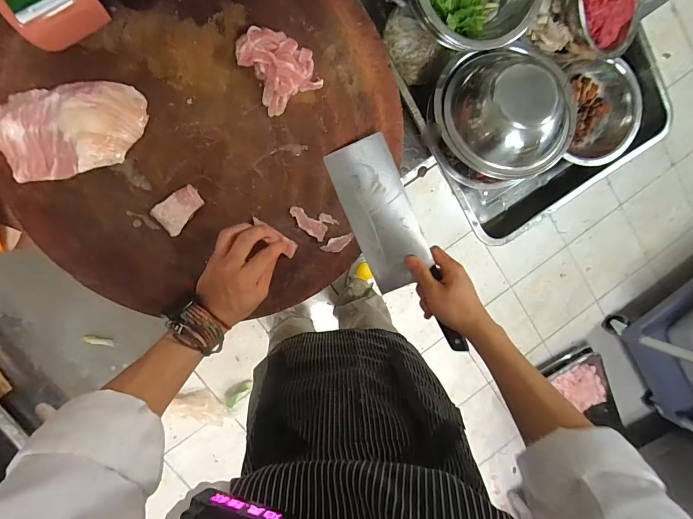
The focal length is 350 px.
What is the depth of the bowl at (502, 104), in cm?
46.0
